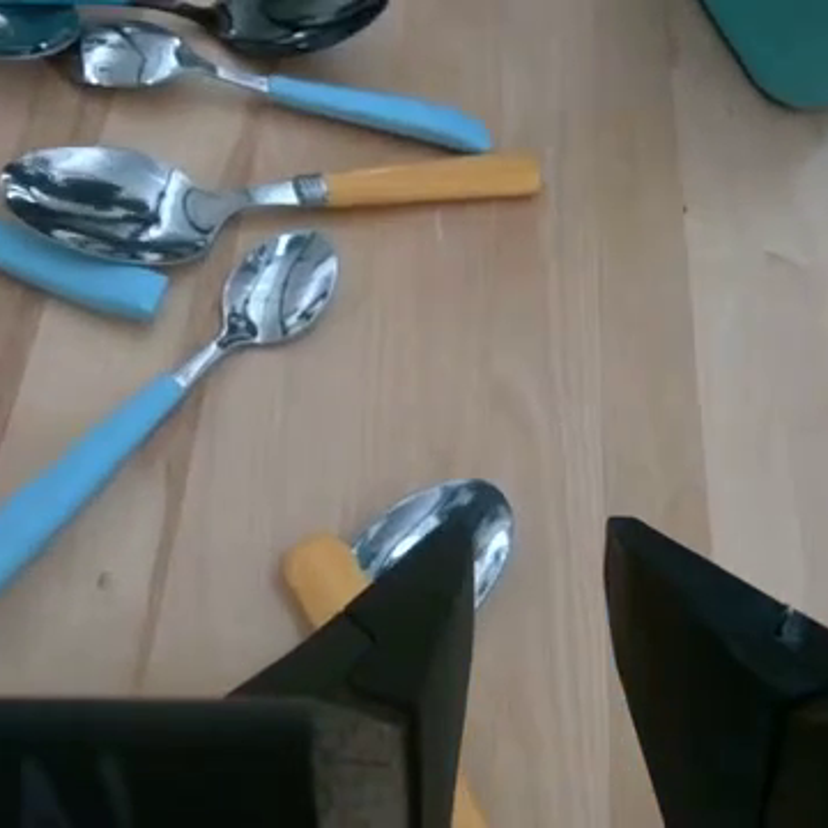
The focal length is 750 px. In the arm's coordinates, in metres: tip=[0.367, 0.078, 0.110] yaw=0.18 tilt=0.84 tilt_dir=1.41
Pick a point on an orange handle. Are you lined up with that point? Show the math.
Orange handle: pixel (479, 175)
Where the gripper would land if it went straight down: (354, 642)
Gap right in the picture ~ 0.035 m
Gap up in the picture ~ 0.175 m
Picture right, in the arm's axes = (cos(yaw), sin(yaw)) = (cos(0.18), sin(0.18)) = (0.984, 0.179)
Picture up, in the arm's axes = (-sin(yaw), cos(yaw)) = (-0.179, 0.984)
Move = gap right * picture right + gap up * picture up = 0.035 * (0.984, 0.179) + 0.175 * (-0.179, 0.984) = (0.003, 0.178) m
Goal = tip + move = (0.367, 0.078) + (0.003, 0.178) = (0.370, 0.256) m
Length of the move = sqrt(0.003**2 + 0.178**2) = 0.178 m
Lined up (within 0.02 m)? 0.178 >= 0.02, so no
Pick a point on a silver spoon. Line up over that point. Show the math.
Silver spoon: pixel (281, 284)
Where the gripper would land if it went straight down: (354, 642)
Gap right in the picture ~ -0.034 m
Gap up in the picture ~ 0.104 m
Picture right, in the arm's axes = (cos(yaw), sin(yaw)) = (cos(0.18), sin(0.18)) = (0.984, 0.179)
Picture up, in the arm's axes = (-sin(yaw), cos(yaw)) = (-0.179, 0.984)
Move = gap right * picture right + gap up * picture up = -0.034 * (0.984, 0.179) + 0.104 * (-0.179, 0.984) = (-0.052, 0.096) m
Goal = tip + move = (0.367, 0.078) + (-0.052, 0.096) = (0.315, 0.174) m
Length of the move = sqrt((-0.052)**2 + 0.096**2) = 0.109 m
Lined up before moving (within 0.02 m)? 0.109 >= 0.02, so no
